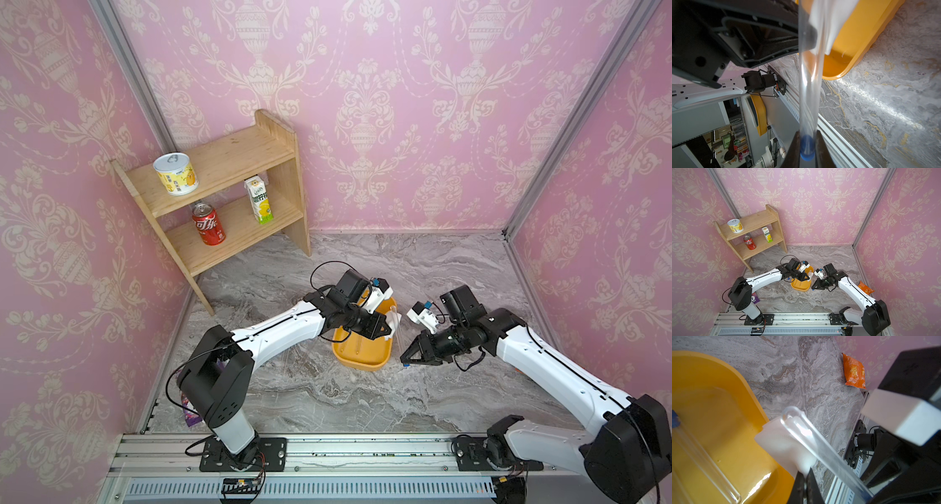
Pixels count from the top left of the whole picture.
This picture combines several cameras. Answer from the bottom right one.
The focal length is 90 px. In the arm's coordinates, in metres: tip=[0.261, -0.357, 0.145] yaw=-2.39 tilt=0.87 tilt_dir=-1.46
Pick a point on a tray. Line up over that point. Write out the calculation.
Tray: at (715, 379)
Going straight down, the gripper lands at: (770, 454)
Gap right in the picture ≈ -0.096 m
Gap up in the picture ≈ 0.116 m
Picture right, in the arm's axes = (cos(yaw), sin(yaw)) = (cos(-2.39), sin(-2.39)) = (-0.731, -0.683)
Picture up, in the arm's axes = (-sin(yaw), cos(yaw)) = (0.683, -0.731)
Move = gap right × picture right + gap up × picture up = -0.096 × (-0.731, -0.683) + 0.116 × (0.683, -0.731) = (0.149, -0.019) m
New position = tip + move = (0.261, -0.357) + (0.149, -0.019) = (0.410, -0.376) m
Distance to move = √(0.149² + (-0.019)²) = 0.150 m
Already lined up (within 0.02 m)? 0.150 ≥ 0.02, so no
